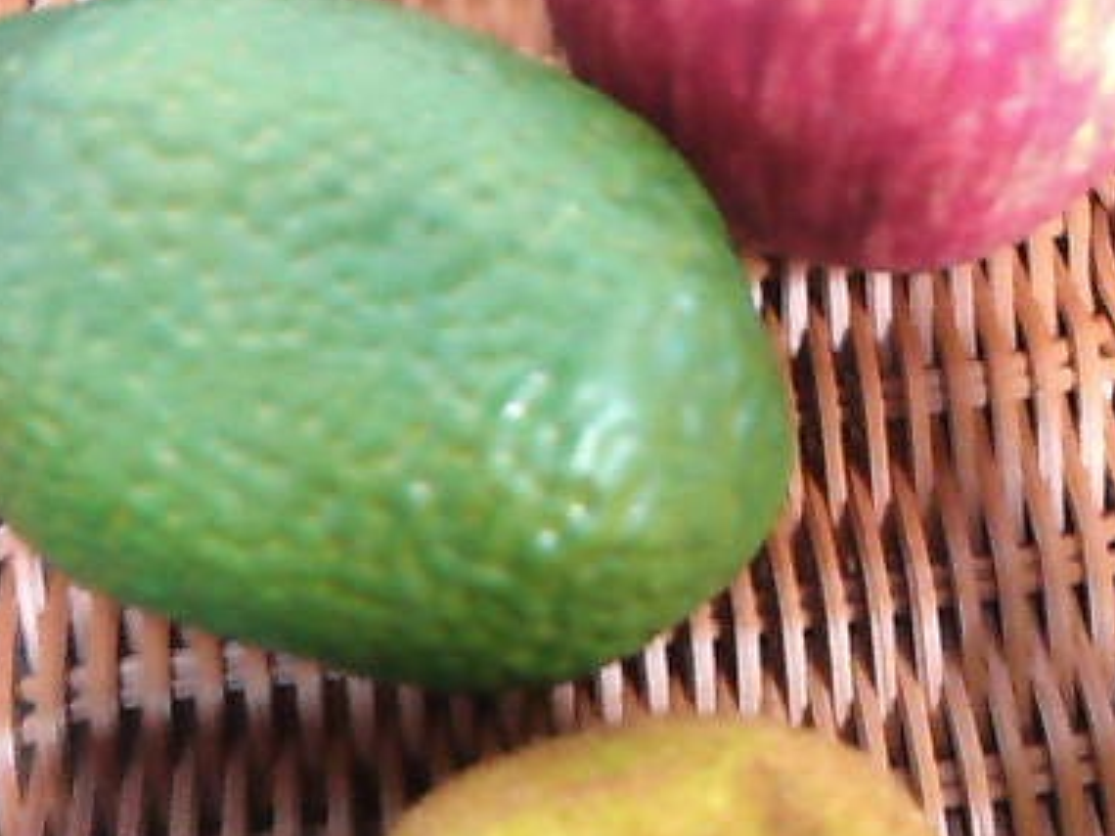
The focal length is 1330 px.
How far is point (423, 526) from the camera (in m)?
0.105
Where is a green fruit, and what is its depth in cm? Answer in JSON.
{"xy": [321, 321], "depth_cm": 10.3}
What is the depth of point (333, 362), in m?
0.103
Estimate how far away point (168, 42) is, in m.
0.109
